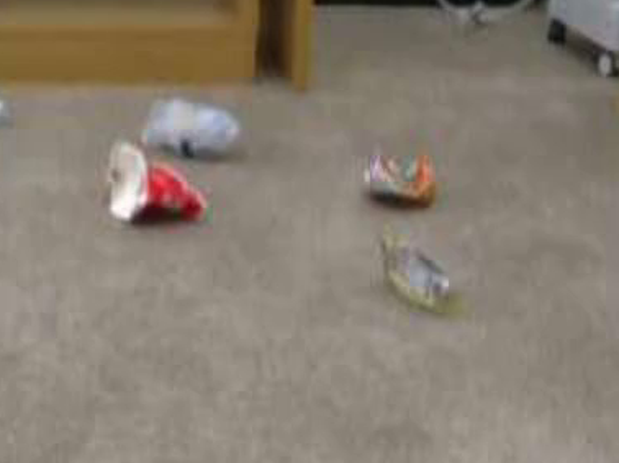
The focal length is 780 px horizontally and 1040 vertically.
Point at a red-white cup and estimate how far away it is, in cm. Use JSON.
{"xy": [151, 184], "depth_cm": 103.7}
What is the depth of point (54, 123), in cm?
132.4
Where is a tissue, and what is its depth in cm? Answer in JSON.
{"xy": [187, 126], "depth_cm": 122.4}
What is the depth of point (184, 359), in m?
0.825
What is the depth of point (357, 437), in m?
0.741
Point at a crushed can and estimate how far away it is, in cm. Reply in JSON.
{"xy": [400, 179], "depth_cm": 113.9}
